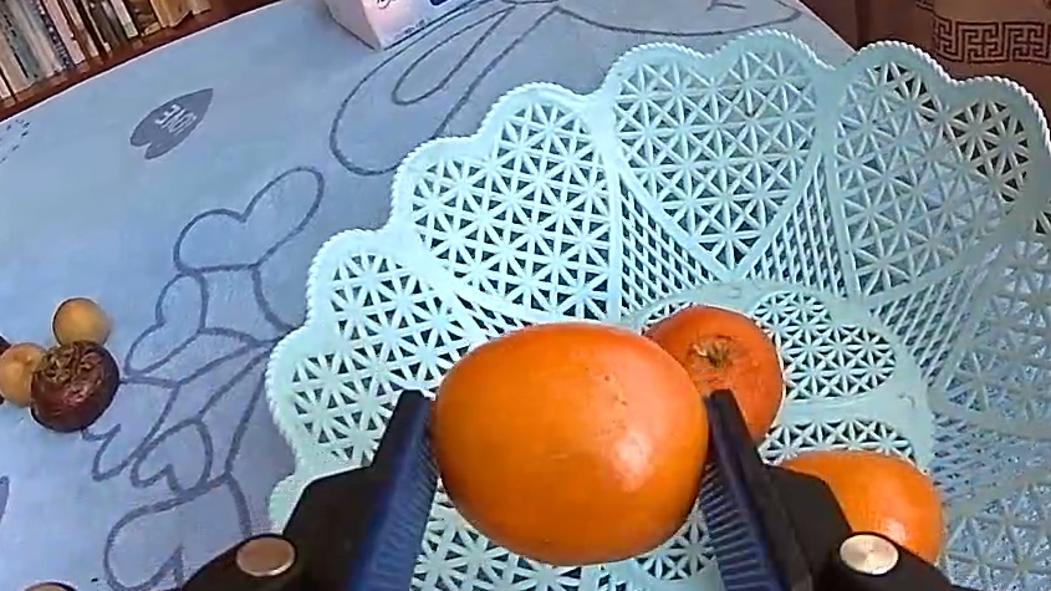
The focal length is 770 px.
1. Tell which is farther away: the lattice basket or the orange @ (565, 436).
lattice basket
2. Quick check: width of the orange @ (565, 436) in m? Number only.
0.039
3. how far away is the lattice basket @ (965, 295) from the orange @ (565, 436)
(in m) Number only.
0.147
